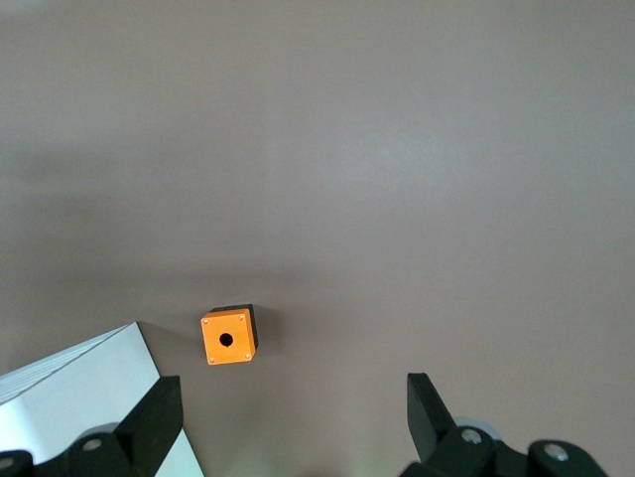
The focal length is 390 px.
**Let me know whether the spot at (204, 444) is farther from the camera than 0.3 metres. Answer in JSON.**
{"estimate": true}

**Could you check if the spot at (274, 364) is closer to the camera than 2 metres? Answer in JSON.**
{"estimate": true}

**Judge whether the spot at (476, 98) lies more than 0.39 metres away from the camera. Answer in JSON.**
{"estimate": true}

**Please tell me the depth of the spot at (207, 117) as seen from the camera. Use m. Answer in JSON.**
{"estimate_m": 0.643}

**Estimate depth: the spot at (424, 191). Use m. Answer in JSON.**
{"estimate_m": 0.638}

**Is the spot at (213, 462) out past 2 metres from the camera? Answer in JSON.**
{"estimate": false}

**Estimate depth: the spot at (293, 69). Use m. Answer in JSON.**
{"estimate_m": 0.629}

